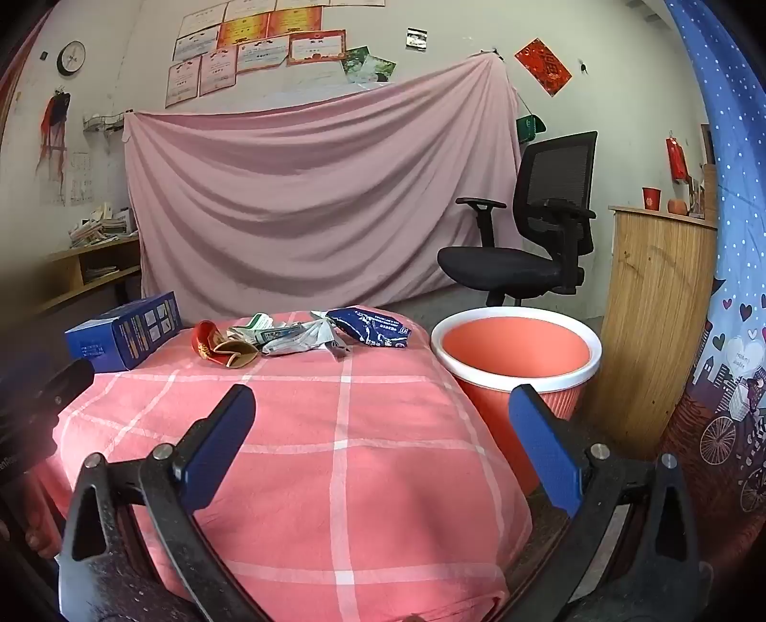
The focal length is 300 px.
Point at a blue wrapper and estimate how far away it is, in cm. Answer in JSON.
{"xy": [373, 329], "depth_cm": 36.0}
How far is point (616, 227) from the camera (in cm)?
62.5
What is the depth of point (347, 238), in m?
1.181
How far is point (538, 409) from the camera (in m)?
0.086
